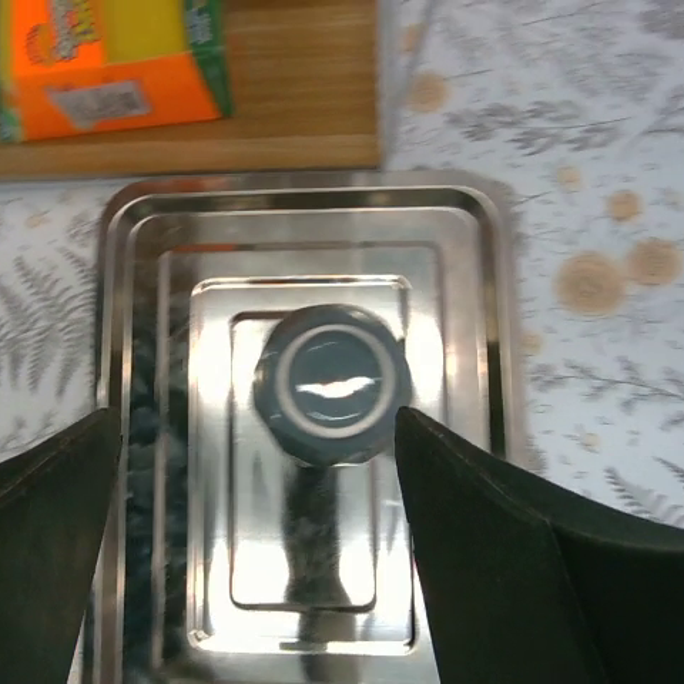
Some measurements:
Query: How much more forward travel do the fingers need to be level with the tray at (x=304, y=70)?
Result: Roughly 11.1 in
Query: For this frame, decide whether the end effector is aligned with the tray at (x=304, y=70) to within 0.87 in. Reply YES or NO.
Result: NO
